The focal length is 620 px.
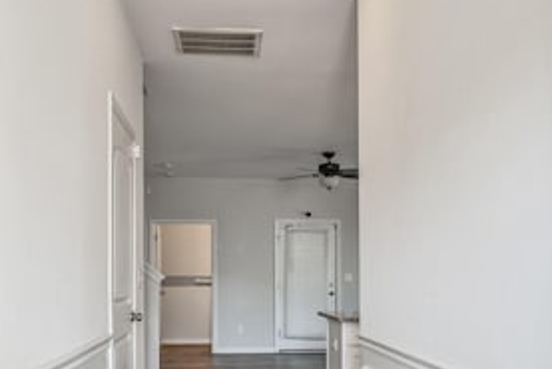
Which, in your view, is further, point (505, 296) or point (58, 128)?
point (58, 128)

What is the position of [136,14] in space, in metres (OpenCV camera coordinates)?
(-0.80, -0.95, 3.72)

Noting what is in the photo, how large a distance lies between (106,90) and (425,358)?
196 cm

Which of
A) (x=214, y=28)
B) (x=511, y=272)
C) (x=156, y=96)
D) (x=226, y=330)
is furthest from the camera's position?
(x=226, y=330)

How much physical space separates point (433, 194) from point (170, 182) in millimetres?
7296

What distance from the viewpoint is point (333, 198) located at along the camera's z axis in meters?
9.36

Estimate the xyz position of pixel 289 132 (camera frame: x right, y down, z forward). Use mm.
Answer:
(150, -493, 6297)

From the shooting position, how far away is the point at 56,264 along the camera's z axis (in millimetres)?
2146

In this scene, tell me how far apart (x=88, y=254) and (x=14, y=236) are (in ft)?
3.06

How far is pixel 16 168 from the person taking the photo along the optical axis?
5.76 ft

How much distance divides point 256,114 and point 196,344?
5339 mm

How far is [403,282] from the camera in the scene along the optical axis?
2.39m

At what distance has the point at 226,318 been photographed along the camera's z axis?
8917 millimetres

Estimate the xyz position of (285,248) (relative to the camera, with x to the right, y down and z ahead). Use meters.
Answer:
(0.16, 0.98, 9.17)

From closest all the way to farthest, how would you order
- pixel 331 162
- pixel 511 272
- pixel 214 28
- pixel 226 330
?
pixel 511 272 < pixel 214 28 < pixel 331 162 < pixel 226 330

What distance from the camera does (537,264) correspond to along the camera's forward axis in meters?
1.38

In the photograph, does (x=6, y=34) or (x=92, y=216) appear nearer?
(x=6, y=34)

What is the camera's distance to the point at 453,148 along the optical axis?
1.94m

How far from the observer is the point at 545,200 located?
1357 millimetres

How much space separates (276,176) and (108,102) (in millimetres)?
5866

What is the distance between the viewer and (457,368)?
1797mm

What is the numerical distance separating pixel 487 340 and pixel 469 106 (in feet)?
2.20

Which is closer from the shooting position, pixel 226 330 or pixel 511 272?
pixel 511 272
